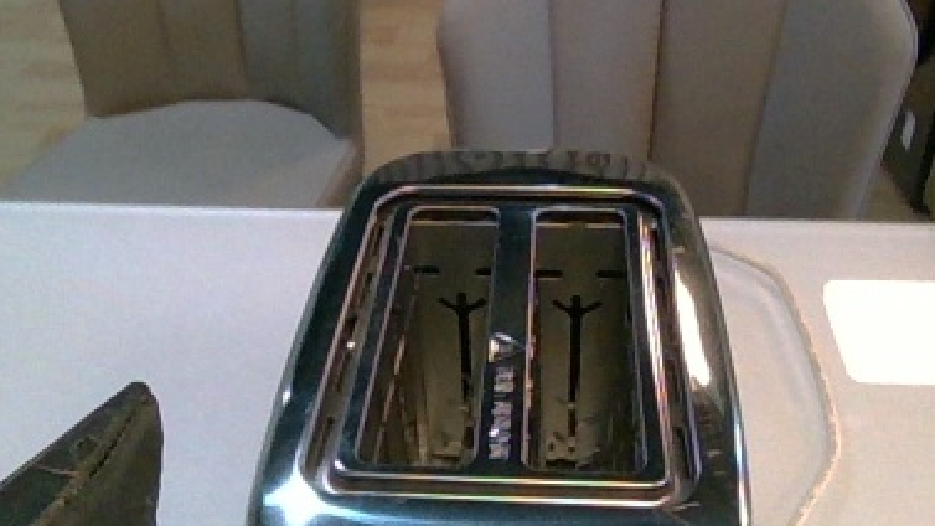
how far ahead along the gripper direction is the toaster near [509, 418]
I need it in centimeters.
16.7 centimeters.
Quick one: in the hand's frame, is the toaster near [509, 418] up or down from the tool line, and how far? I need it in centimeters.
Down: 15.1 centimeters.
